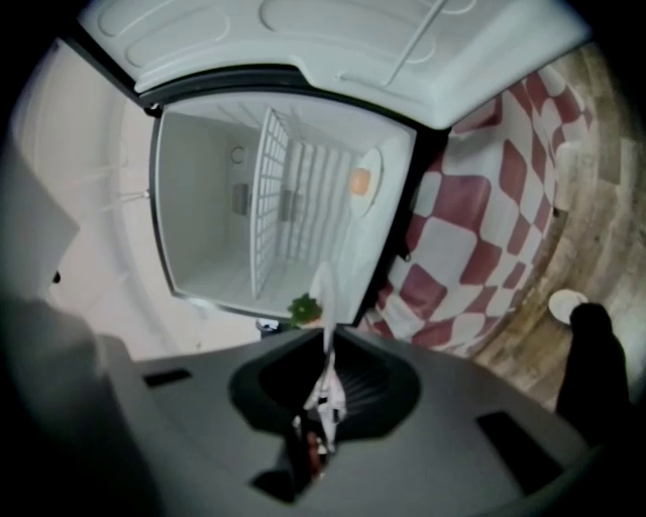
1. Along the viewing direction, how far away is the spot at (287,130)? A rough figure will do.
The spot at (287,130) sits about 26cm away.
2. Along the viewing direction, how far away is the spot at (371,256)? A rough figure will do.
The spot at (371,256) sits about 27cm away.
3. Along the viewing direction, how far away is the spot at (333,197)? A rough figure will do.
The spot at (333,197) sits about 40cm away.
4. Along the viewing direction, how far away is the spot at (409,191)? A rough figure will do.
The spot at (409,191) sits about 21cm away.
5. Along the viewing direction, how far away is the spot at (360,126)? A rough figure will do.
The spot at (360,126) sits about 19cm away.
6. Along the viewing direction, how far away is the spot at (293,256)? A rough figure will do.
The spot at (293,256) sits about 46cm away.
